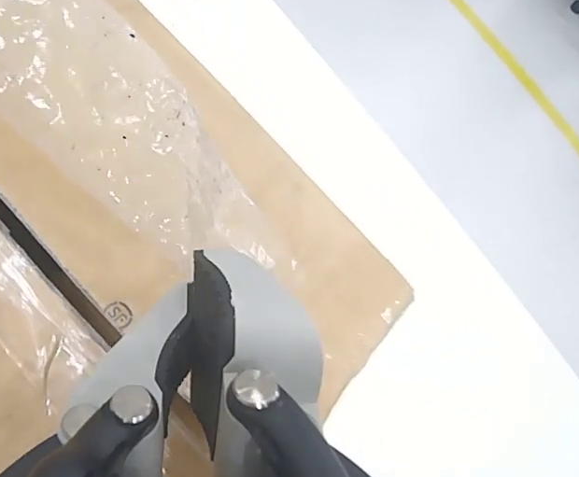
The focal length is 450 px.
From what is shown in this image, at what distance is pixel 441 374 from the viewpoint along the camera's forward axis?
0.417 m

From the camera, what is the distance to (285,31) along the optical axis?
51.3cm

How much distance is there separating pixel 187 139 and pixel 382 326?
0.384 ft

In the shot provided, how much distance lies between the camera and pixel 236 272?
103 millimetres

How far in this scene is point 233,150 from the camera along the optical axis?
207mm

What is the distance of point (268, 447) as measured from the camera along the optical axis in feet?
0.241

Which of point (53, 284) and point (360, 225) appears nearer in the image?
point (53, 284)

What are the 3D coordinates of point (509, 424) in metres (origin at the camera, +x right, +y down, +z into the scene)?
(0.201, 0.172, 0.431)

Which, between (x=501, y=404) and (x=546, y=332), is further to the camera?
(x=546, y=332)

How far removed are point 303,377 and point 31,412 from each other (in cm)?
9.5

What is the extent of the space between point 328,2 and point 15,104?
1.694 meters

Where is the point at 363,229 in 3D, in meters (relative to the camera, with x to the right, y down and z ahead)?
(0.066, -0.007, 0.445)

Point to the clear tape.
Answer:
[39,26]

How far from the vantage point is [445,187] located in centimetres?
156.6

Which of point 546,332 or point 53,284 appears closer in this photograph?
point 53,284

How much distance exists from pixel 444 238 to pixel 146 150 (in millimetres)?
376

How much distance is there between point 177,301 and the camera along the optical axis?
0.356ft

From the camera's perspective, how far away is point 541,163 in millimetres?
1888
